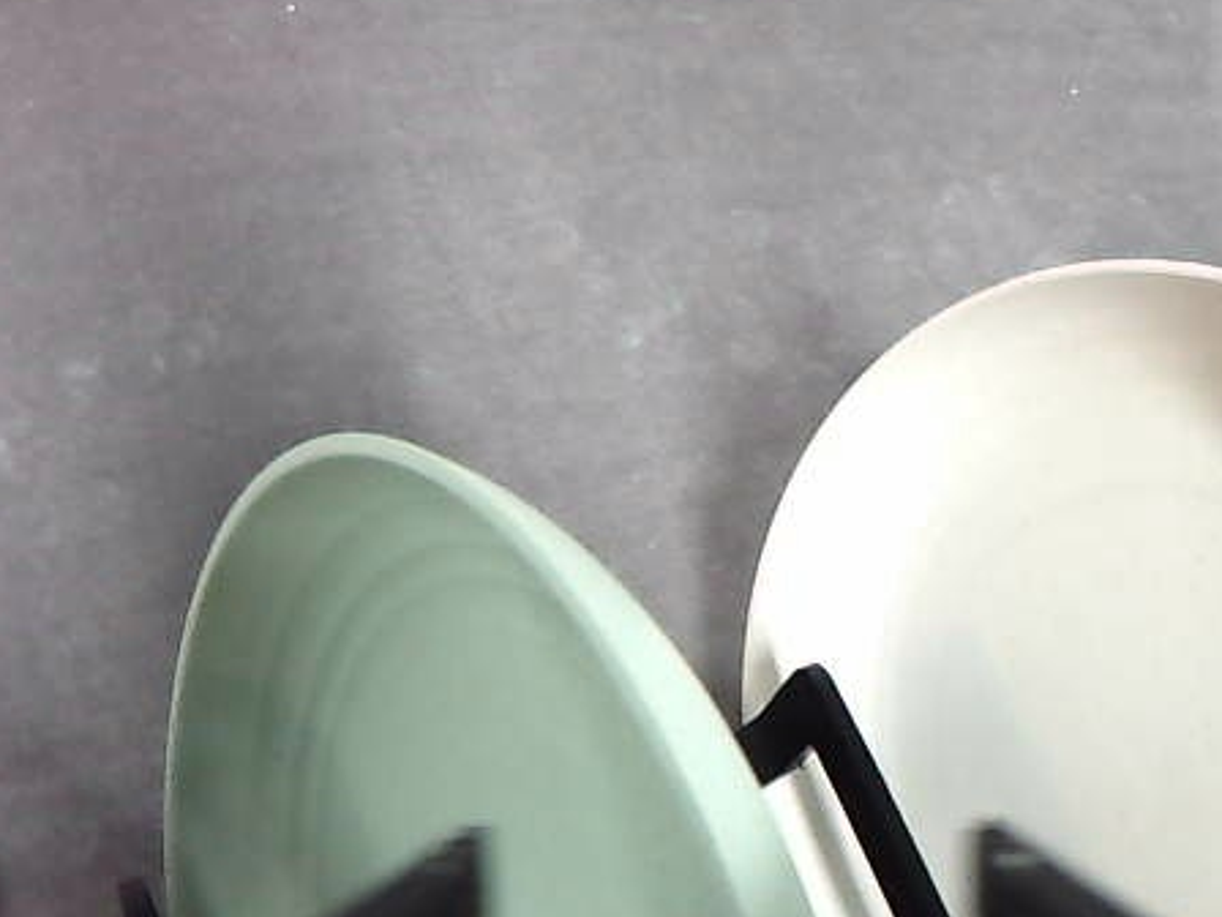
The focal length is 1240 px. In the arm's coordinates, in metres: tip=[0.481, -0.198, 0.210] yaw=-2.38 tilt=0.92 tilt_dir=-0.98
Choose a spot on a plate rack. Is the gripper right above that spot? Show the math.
Plate rack: at (909, 882)
Going straight down, the gripper lands at: (702, 907)
Gap right in the picture: about 0.067 m
Gap up in the picture: about 0.044 m
Picture right, in the arm's axes = (cos(yaw), sin(yaw)) = (cos(-2.38), sin(-2.38)) = (-0.724, -0.690)
Picture up, in the arm's axes = (-sin(yaw), cos(yaw)) = (0.690, -0.724)
Move = gap right * picture right + gap up * picture up = 0.067 * (-0.724, -0.690) + 0.044 * (0.690, -0.724) = (-0.018, -0.078) m
Target = tip + move = (0.481, -0.198) + (-0.018, -0.078) = (0.463, -0.276) m
Distance to move = sqrt((-0.018)^2 + (-0.078)^2) = 0.080 m
Lined up (within 0.02 m)? 0.080 >= 0.02, so no
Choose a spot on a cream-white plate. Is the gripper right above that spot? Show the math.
Cream-white plate: at (1174, 751)
Going straight down, the gripper lands at: (702, 907)
Gap right in the picture: about 0.109 m
Gap up in the picture: about 0.061 m
Picture right, in the arm's axes = (cos(yaw), sin(yaw)) = (cos(-2.38), sin(-2.38)) = (-0.724, -0.690)
Picture up, in the arm's axes = (-sin(yaw), cos(yaw)) = (0.690, -0.724)
Move = gap right * picture right + gap up * picture up = 0.109 * (-0.724, -0.690) + 0.061 * (0.690, -0.724) = (-0.037, -0.119) m
Target = tip + move = (0.481, -0.198) + (-0.037, -0.119) = (0.444, -0.317) m
Distance to move = sqrt((-0.037)^2 + (-0.119)^2) = 0.125 m
Lined up (within 0.02 m)? 0.125 >= 0.02, so no
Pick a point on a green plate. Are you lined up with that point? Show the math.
Green plate: at (522, 891)
Going straight down, the gripper lands at: (702, 907)
Gap right in the picture: about -0.018 m
Gap up in the picture: about 0.019 m
Picture right, in the arm's axes = (cos(yaw), sin(yaw)) = (cos(-2.38), sin(-2.38)) = (-0.724, -0.690)
Picture up, in the arm's axes = (-sin(yaw), cos(yaw)) = (0.690, -0.724)
Move = gap right * picture right + gap up * picture up = -0.018 * (-0.724, -0.690) + 0.019 * (0.690, -0.724) = (0.026, -0.001) m
Target = tip + move = (0.481, -0.198) + (0.026, -0.001) = (0.507, -0.199) m
Distance to move = sqrt(0.026^2 + (-0.001)^2) = 0.026 m
Lined up (within 0.02 m)? 0.026 >= 0.02, so no
